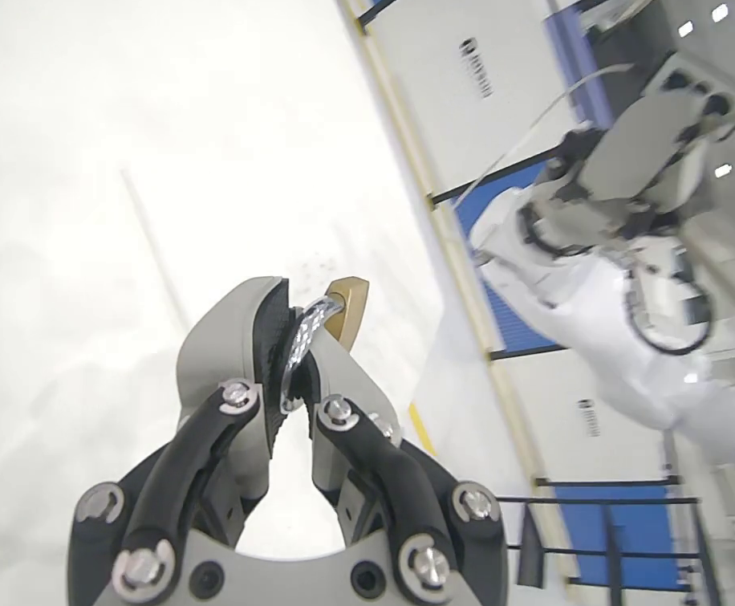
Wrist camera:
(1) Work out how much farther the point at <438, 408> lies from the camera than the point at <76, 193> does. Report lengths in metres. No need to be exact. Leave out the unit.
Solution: 2.4
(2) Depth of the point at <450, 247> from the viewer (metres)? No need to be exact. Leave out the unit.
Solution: 3.5
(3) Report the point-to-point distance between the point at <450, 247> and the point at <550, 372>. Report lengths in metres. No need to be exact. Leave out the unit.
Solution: 1.5
